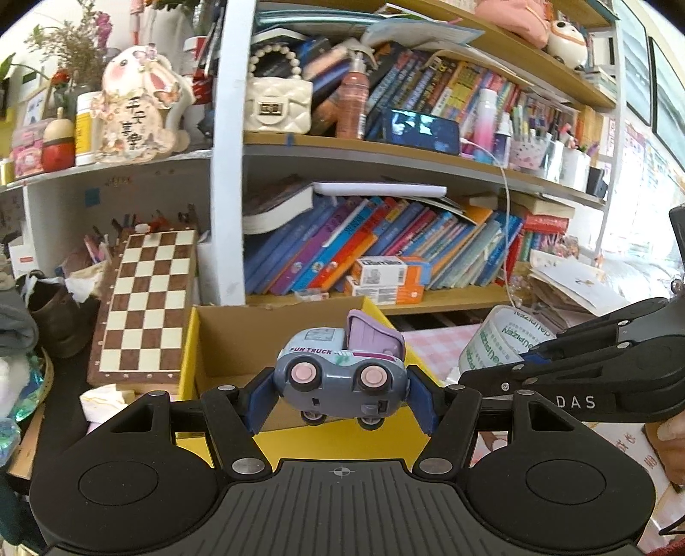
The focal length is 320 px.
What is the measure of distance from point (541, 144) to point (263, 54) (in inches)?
21.34

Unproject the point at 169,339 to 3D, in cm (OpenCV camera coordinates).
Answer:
(-23.3, 5.9, 37.9)

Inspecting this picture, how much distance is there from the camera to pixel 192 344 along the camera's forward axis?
31.9 centimetres

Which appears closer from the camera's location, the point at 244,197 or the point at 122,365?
the point at 122,365

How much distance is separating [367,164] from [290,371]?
0.658m

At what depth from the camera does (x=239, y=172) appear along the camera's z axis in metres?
0.398

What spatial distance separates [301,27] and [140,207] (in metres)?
0.534

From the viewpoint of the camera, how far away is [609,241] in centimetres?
115.1

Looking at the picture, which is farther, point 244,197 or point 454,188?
point 454,188

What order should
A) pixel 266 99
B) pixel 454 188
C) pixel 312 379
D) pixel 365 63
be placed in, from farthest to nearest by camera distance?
pixel 454 188, pixel 365 63, pixel 266 99, pixel 312 379

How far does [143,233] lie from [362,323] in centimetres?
49.2

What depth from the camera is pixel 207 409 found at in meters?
0.083

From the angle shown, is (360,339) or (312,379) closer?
(312,379)

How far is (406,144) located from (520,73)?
1.257 feet

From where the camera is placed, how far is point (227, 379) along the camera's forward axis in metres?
0.426

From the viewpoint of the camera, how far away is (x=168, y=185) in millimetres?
626

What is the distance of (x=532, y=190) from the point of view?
0.694 metres

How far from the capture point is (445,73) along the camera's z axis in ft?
1.598

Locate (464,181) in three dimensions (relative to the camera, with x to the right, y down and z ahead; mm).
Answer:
(321, -303, 769)

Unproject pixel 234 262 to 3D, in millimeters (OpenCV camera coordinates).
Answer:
(-161, -49, 453)

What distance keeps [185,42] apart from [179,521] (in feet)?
2.097

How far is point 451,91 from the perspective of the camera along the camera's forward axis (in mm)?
503

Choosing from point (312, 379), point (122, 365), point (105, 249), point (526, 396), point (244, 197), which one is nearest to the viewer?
point (526, 396)
